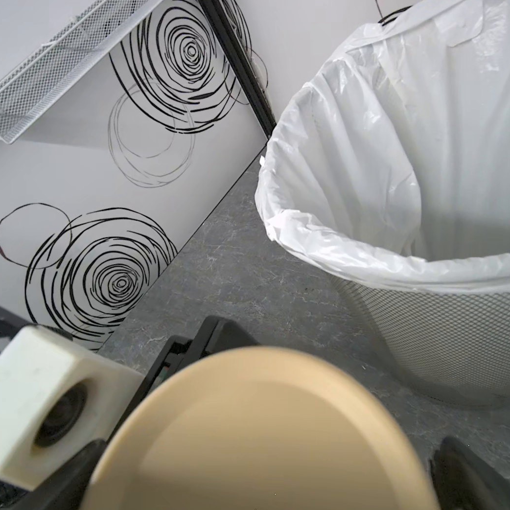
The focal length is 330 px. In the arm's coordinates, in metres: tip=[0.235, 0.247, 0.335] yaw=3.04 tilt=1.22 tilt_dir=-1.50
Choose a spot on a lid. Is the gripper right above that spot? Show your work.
Lid: pixel (262, 458)
Spot straight below the gripper: (276, 454)
Offset right in the image ≈ 0.005 m (as if seen from straight overhead; perspective puts the point's pixel left of the landing spot)
Offset up in the image ≈ -0.006 m
Image right, in the arm's axes = (cos(yaw), sin(yaw)) = (cos(3.04), sin(3.04)) = (-0.995, 0.101)
Image up, in the arm's axes = (-sin(yaw), cos(yaw)) = (-0.101, -0.995)
Move = offset right × image right + offset up × image up = 0.005 × (-0.995, 0.101) + (-0.006) × (-0.101, -0.995) = (-0.004, 0.006) m
New position = tip + move = (0.235, 0.247) + (-0.004, 0.006) = (0.231, 0.253) m
Distance to move = √((-0.004)² + 0.006²) = 0.007 m
Lined up (within 0.02 m)? 0.007 < 0.02, so yes
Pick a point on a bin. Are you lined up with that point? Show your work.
Bin: pixel (475, 341)
Spot straight below the gripper: (276, 454)
Offset right in the image ≈ 0.081 m
Offset up in the image ≈ 0.086 m
Image right, in the arm's axes = (cos(yaw), sin(yaw)) = (cos(3.04), sin(3.04)) = (-0.995, 0.101)
Image up, in the arm's axes = (-sin(yaw), cos(yaw)) = (-0.101, -0.995)
Move = offset right × image right + offset up × image up = 0.081 × (-0.995, 0.101) + 0.086 × (-0.101, -0.995) = (-0.089, -0.077) m
New position = tip + move = (0.235, 0.247) + (-0.089, -0.077) = (0.146, 0.170) m
Distance to move = √((-0.089)² + (-0.077)²) = 0.118 m
Lined up (within 0.02 m)? 0.118 ≥ 0.02, so no
